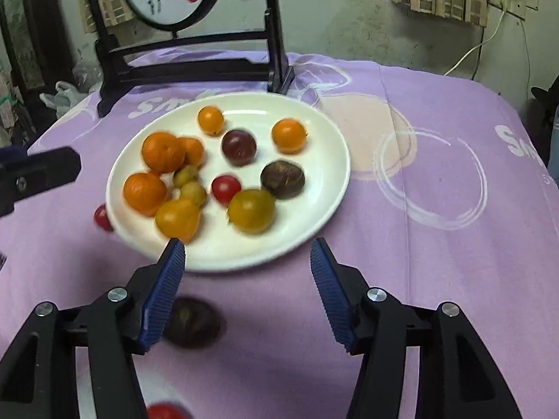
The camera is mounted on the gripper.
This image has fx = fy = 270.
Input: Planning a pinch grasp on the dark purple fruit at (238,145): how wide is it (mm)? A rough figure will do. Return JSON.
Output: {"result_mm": 36}
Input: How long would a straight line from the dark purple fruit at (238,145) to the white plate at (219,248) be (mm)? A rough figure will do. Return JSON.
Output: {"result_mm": 109}
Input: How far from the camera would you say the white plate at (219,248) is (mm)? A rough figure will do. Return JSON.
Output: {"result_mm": 222}
